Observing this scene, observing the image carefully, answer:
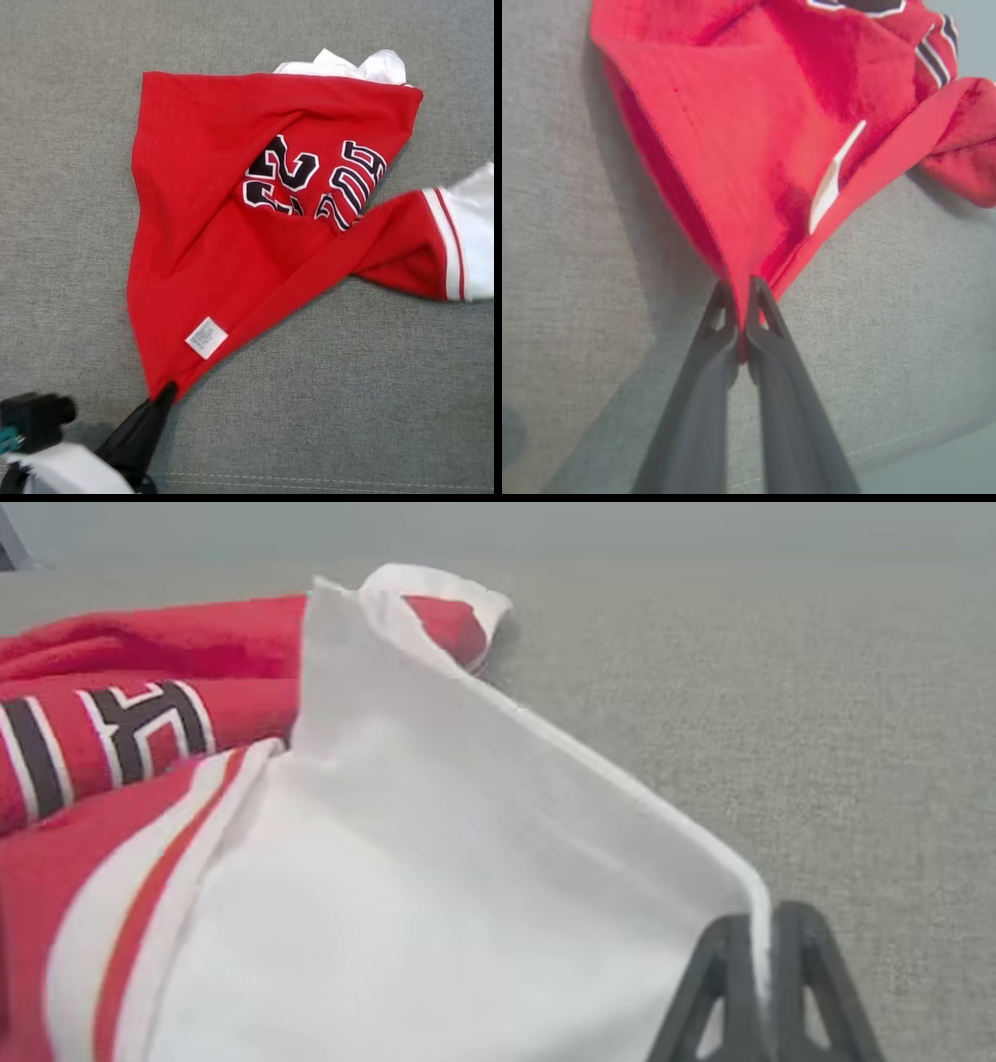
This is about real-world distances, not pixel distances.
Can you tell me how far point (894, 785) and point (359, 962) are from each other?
5.95 inches

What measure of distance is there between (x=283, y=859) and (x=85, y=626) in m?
0.19

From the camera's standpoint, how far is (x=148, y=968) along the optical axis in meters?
0.16

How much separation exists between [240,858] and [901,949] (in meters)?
0.13

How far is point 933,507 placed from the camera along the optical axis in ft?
2.02

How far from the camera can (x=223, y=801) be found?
0.591 feet

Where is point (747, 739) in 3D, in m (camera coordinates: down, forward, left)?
(-0.013, 0.259, -0.070)

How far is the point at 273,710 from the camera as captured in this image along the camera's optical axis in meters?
0.25

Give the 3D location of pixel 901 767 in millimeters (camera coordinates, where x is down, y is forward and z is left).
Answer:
(-5, 234, -108)

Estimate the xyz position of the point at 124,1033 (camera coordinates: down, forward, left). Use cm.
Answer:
(3.8, 15.2, 5.4)

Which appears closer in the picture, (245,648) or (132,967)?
(132,967)

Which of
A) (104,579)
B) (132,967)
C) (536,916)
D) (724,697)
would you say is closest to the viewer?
(536,916)

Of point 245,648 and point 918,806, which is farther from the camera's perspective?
point 245,648

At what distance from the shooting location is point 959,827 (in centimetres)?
21.0

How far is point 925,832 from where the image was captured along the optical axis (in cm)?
21.1

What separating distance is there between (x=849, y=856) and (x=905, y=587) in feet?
0.58

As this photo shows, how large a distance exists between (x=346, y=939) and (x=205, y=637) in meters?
0.17

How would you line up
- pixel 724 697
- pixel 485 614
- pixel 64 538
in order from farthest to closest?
pixel 64 538 > pixel 485 614 > pixel 724 697

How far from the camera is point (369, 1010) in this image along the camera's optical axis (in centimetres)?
14.2

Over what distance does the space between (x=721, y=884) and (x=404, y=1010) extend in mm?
53

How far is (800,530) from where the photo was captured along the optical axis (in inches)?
26.26

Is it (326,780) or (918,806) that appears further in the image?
(918,806)

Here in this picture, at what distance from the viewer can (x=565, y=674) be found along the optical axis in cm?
31.4
